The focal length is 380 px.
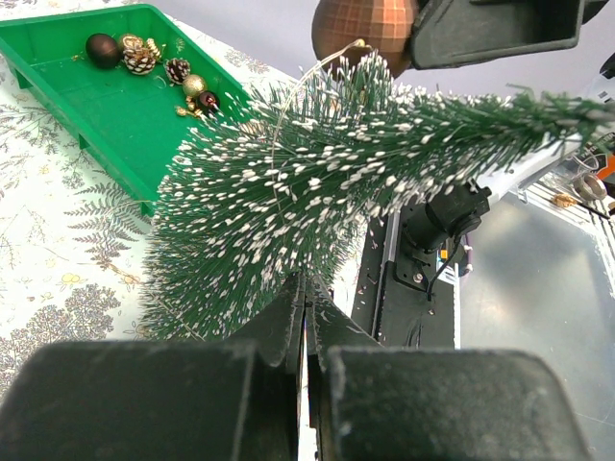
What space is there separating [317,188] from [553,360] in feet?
2.08

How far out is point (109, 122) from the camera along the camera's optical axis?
0.52 metres

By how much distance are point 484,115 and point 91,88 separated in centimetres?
59.6

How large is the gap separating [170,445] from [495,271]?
2.341 ft

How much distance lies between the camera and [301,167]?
0.13 metres

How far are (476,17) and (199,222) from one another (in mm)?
146

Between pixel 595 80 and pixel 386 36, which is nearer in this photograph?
pixel 386 36

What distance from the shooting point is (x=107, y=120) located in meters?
0.52

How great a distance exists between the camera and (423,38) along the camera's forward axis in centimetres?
14.7

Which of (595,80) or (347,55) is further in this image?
(595,80)

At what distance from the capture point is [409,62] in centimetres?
15.7

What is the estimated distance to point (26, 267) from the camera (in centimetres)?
38.7

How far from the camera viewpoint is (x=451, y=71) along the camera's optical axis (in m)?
0.72

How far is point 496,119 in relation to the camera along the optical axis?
11.5cm

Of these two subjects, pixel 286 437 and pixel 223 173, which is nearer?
pixel 286 437

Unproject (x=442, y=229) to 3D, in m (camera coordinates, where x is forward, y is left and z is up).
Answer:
(0.551, -0.197, 0.007)

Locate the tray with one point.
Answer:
(77, 110)

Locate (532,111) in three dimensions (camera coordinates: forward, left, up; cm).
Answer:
(11.1, -6.7, 3.6)
